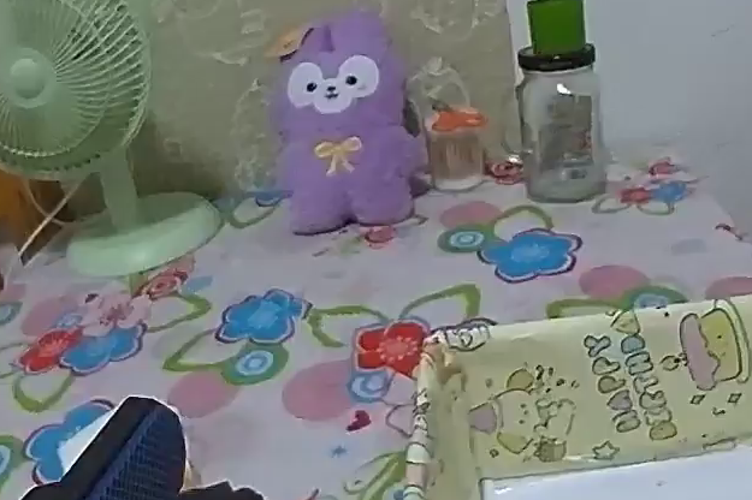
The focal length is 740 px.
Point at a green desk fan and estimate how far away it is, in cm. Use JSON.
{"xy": [43, 35], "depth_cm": 52.5}
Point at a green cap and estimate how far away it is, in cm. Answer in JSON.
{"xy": [557, 24], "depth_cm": 64.6}
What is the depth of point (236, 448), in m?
0.407
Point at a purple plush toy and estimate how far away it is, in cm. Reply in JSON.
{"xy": [350, 155], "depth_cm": 67.7}
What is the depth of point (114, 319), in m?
0.568
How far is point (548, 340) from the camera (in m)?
0.323
